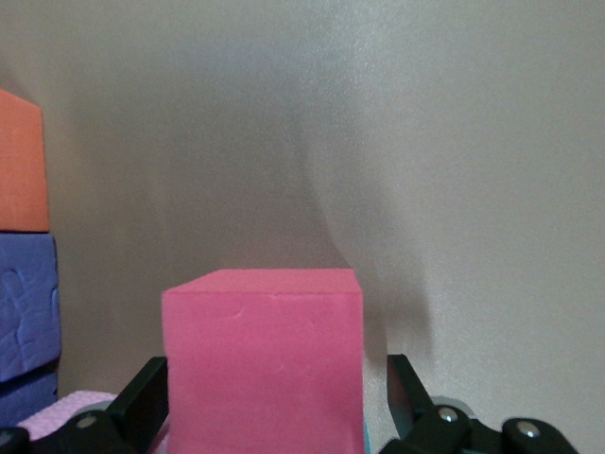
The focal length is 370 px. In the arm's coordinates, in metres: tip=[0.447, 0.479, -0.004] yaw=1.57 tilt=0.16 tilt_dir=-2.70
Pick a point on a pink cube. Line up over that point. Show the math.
Pink cube: at (263, 344)
Where the gripper would land: (280, 361)
Error right in the picture ≈ 0.002 m
Error up in the picture ≈ 0.023 m
Picture right, in the arm's axes = (cos(yaw), sin(yaw)) = (cos(1.57), sin(1.57)) = (0.001, 1.000)
Picture up, in the arm's axes = (-sin(yaw), cos(yaw)) = (-1.000, 0.001)
Move = error right * picture right + error up * picture up = 0.002 * (0.001, 1.000) + 0.023 * (-1.000, 0.001) = (-0.023, 0.002) m
Target = tip + move = (0.447, 0.479) + (-0.023, 0.002) = (0.424, 0.481) m
Length of the move = sqrt((-0.023)^2 + 0.002^2) = 0.023 m
Lined up before the move (within 0.02 m)? 0.023 >= 0.02, so no
